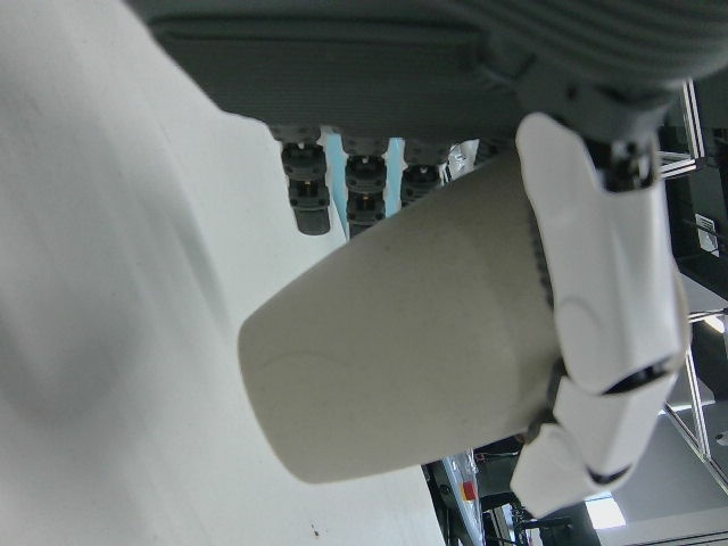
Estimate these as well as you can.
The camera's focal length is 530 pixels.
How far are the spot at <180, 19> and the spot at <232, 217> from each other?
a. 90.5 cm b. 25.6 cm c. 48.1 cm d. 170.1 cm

b

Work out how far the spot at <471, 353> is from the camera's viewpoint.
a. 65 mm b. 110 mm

b

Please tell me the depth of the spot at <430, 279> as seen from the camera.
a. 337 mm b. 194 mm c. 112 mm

c

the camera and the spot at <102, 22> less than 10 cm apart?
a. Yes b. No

b

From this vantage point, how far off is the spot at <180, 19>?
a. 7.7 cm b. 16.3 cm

a

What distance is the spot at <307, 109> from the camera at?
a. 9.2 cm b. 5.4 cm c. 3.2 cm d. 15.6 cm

a

